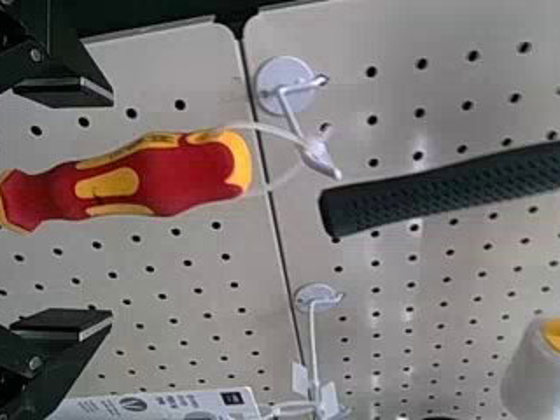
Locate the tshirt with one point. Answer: Not in view.
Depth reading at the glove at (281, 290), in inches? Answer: Glove not visible.
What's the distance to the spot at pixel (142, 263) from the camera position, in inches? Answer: 11.1 inches.
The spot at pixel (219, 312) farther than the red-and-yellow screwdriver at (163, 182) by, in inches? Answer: 7.0 inches.
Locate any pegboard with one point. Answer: (398, 289)
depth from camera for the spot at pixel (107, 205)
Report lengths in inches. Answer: 5.6 inches.
